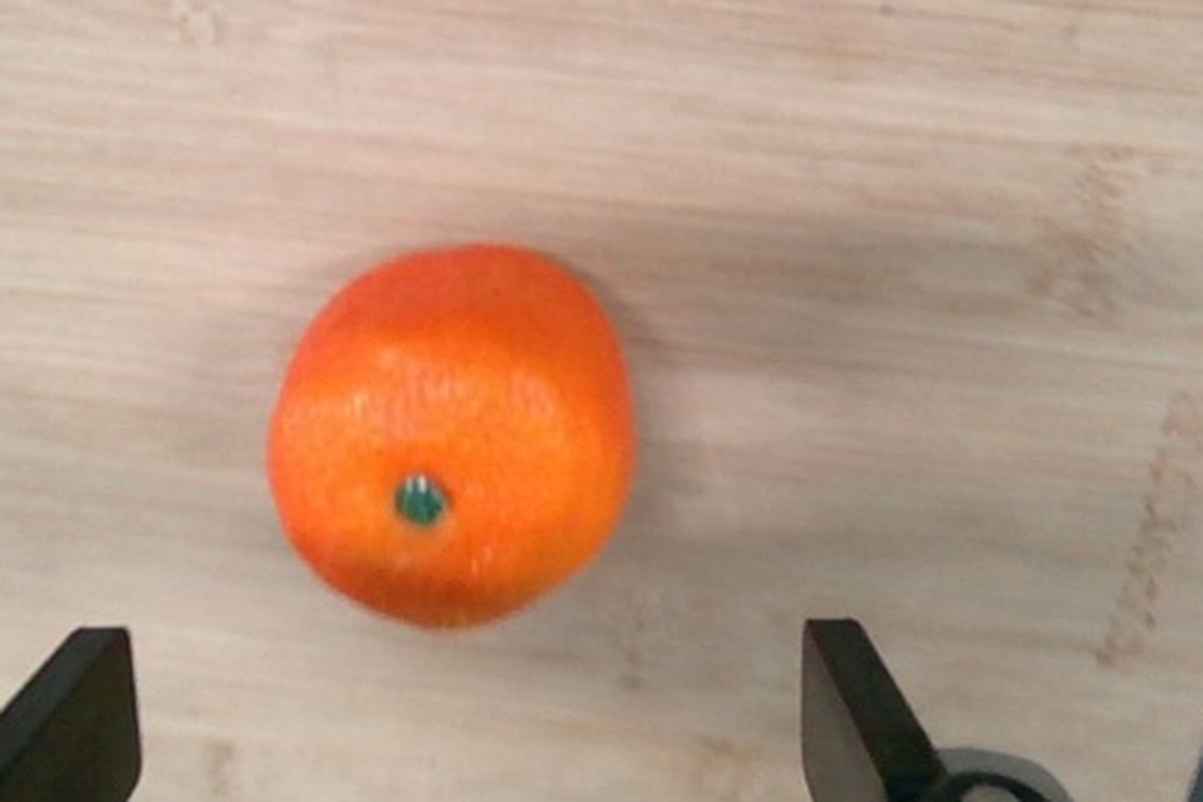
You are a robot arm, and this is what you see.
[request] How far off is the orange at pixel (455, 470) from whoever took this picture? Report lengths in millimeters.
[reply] About 193mm
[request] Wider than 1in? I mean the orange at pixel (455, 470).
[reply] Yes
